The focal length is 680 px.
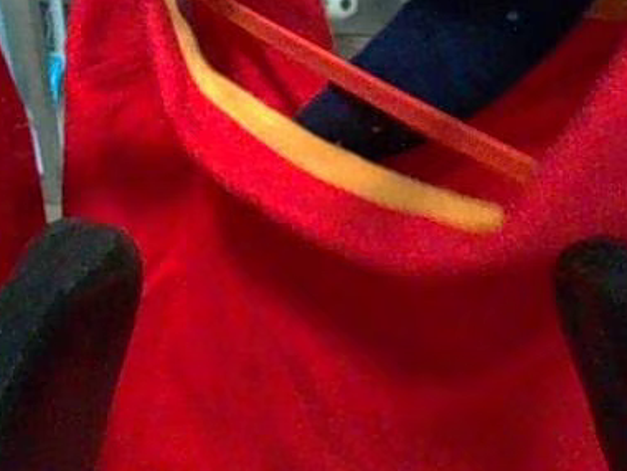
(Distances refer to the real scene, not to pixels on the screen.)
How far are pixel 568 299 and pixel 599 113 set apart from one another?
27mm

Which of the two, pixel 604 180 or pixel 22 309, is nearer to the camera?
pixel 22 309

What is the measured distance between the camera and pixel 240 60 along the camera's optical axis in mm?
225

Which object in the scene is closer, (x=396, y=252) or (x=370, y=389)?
(x=396, y=252)

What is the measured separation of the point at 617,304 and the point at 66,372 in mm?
67

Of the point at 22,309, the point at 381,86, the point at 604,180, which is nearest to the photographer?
the point at 22,309

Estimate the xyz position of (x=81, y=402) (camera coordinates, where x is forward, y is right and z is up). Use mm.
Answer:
(80, -28, -20)

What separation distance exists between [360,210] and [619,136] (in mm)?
58

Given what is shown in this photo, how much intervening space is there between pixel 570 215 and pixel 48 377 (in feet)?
0.246

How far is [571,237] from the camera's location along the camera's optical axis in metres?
0.102

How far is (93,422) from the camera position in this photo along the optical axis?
0.281ft

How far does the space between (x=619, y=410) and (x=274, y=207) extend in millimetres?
88

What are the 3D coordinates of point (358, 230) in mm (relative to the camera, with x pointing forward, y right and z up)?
(138, 9, 1)

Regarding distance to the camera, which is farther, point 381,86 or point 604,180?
point 381,86

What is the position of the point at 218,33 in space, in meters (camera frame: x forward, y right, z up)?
(0.224, -0.033, 0.068)

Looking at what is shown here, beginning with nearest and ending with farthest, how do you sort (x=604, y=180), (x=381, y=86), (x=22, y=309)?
(x=22, y=309) → (x=604, y=180) → (x=381, y=86)

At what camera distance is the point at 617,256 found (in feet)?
0.297

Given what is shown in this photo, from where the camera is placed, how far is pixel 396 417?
191 millimetres

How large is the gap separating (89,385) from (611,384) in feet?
0.219

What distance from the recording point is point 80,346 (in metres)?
0.078

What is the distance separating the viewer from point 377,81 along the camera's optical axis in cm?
15.6

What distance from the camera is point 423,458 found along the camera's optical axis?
0.615ft

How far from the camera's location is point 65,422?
0.075 m
